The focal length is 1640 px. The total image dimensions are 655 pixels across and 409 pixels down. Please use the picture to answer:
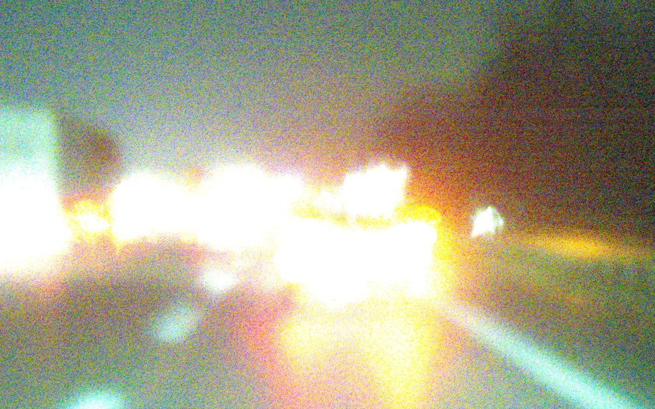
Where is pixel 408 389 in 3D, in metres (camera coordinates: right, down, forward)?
(0.66, 1.49, 13.35)

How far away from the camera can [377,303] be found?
20.9 m

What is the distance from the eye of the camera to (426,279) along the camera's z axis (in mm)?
21115

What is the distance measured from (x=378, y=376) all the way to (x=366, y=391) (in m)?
1.12

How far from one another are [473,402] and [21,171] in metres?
30.9

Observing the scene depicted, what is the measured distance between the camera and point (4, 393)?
13333mm

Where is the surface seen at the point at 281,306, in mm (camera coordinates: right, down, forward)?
(-590, 1300, 21023)

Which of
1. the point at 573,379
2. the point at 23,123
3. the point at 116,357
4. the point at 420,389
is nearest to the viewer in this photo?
the point at 420,389

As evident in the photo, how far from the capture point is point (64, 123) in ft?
139

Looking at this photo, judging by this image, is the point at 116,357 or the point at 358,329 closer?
the point at 116,357

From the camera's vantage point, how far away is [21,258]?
139 ft

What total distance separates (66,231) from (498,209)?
14251mm

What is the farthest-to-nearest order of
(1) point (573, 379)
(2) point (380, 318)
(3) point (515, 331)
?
(2) point (380, 318)
(3) point (515, 331)
(1) point (573, 379)

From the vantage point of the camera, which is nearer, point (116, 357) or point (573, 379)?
point (573, 379)

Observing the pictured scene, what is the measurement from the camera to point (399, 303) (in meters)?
21.0

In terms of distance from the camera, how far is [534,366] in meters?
16.0

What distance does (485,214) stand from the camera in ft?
165

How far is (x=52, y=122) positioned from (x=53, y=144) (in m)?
0.55

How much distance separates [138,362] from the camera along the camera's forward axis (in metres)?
15.9

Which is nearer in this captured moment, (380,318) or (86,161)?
(380,318)

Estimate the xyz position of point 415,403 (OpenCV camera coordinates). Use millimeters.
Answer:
(658, 1465, 12174)

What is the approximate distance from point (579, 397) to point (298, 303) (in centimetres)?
805

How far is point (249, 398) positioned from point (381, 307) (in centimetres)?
855
